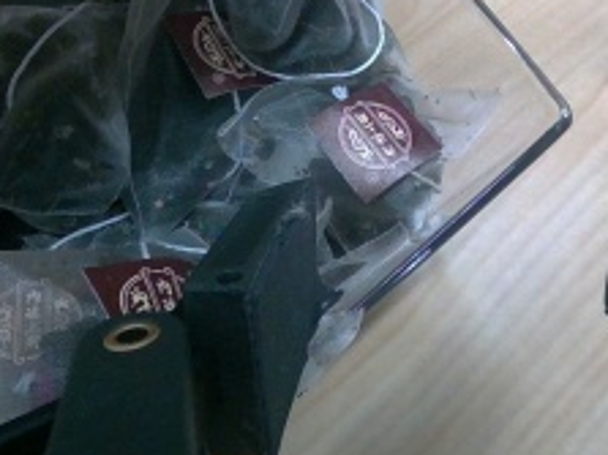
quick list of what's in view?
Tagged sachets, strings, clear container, dark gripper fingers, table
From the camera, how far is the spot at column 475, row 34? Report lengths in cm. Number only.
23.8
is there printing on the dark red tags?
Yes, the tags have pale printed logos on them.
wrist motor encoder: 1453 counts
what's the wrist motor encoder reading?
The wrist motor encoder reads 1453 counts.
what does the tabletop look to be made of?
Wood or wood-look laminate
